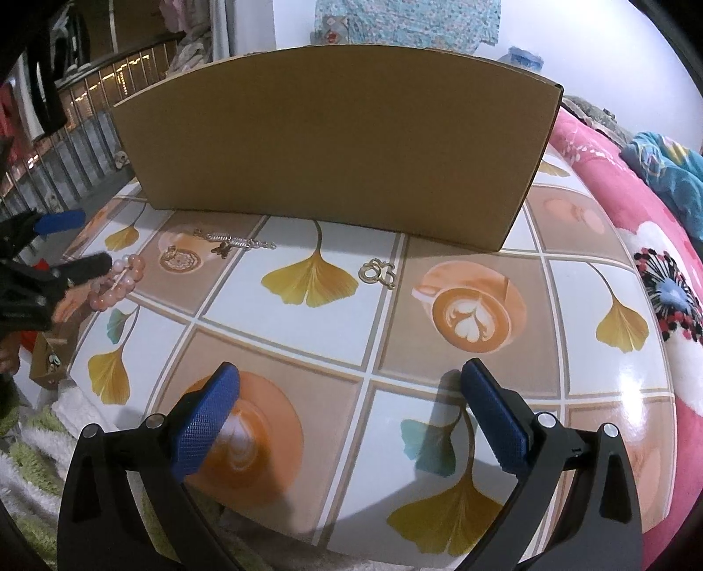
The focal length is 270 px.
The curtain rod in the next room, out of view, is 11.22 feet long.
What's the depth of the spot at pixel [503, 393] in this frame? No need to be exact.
0.08 metres
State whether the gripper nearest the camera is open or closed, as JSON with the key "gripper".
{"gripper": "open"}
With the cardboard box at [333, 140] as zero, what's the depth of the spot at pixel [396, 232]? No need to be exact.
0.04 metres
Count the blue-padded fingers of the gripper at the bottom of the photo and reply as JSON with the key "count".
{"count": 2}
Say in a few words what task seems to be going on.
Handling or sorting jewelry
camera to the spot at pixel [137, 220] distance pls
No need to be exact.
0.19 metres
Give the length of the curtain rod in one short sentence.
The curtain rod is 11.22 feet long.
